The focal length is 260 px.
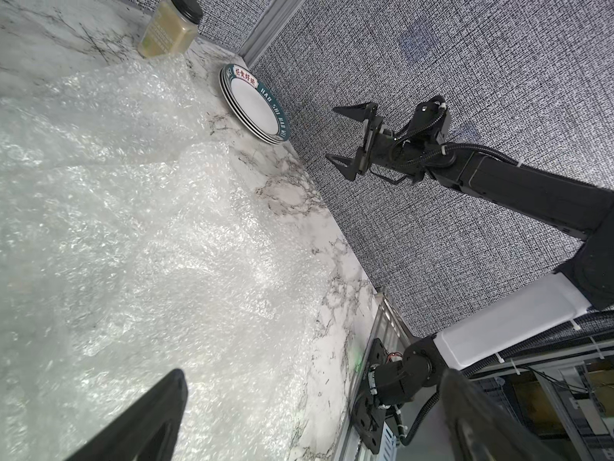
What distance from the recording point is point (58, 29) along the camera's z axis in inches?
11.79

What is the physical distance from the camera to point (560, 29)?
19.03 inches

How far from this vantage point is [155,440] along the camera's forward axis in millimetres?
79

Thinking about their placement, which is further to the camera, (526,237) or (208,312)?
(526,237)

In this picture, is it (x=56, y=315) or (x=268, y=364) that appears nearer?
(x=56, y=315)

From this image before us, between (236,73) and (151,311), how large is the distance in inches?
20.49

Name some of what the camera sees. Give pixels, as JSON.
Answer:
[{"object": "bubble wrap", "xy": [91, 220]}]

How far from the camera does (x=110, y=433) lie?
0.209 ft

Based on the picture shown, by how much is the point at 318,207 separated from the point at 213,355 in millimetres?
431

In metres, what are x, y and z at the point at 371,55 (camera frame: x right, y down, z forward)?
(0.151, -0.381, 0.605)

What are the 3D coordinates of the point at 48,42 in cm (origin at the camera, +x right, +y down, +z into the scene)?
(-28.4, -19.3, 28.3)

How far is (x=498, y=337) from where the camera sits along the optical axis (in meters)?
0.35

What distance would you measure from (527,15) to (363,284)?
0.60 m

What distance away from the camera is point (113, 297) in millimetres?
229

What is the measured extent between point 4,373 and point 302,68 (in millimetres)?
713

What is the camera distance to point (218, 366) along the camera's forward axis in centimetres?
27.5

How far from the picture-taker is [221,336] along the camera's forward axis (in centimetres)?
29.2

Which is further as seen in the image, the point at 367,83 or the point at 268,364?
the point at 367,83
